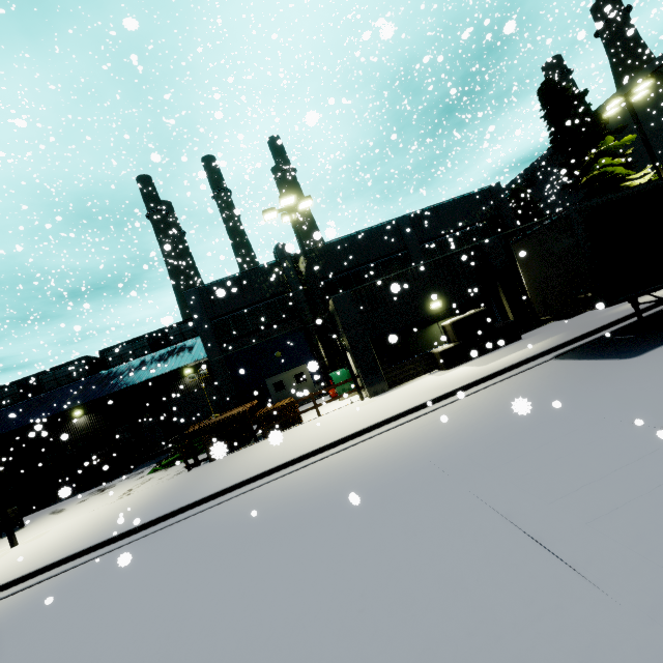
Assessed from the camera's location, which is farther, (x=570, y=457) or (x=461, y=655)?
(x=570, y=457)

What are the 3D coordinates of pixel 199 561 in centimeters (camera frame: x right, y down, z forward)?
(-268, 467, 672)

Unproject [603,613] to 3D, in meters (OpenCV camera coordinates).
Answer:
(2.39, 2.48, 2.92)

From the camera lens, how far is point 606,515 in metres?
3.94

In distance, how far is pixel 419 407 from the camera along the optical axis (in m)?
10.9

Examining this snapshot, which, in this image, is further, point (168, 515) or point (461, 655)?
point (168, 515)

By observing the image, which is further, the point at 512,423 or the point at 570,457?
the point at 512,423

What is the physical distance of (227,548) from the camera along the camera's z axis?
6.82 metres

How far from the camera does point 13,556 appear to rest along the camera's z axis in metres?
11.8

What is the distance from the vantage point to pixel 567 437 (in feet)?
19.5

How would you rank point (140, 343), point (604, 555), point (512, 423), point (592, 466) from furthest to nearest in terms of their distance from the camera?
point (140, 343)
point (512, 423)
point (592, 466)
point (604, 555)

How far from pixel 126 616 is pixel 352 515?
168 inches

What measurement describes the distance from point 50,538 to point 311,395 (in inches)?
441

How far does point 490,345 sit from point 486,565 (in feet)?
20.4

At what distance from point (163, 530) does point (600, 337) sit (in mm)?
15106

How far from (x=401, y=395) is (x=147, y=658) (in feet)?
34.3

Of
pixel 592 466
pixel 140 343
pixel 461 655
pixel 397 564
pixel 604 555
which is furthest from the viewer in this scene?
pixel 140 343

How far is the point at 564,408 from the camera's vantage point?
717cm

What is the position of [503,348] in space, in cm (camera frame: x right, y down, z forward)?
(760, 75, 1460)

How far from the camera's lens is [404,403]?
11.8 meters

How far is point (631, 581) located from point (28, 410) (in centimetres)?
3393

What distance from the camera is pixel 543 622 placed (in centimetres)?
304

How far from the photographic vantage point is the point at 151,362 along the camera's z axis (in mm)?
26953
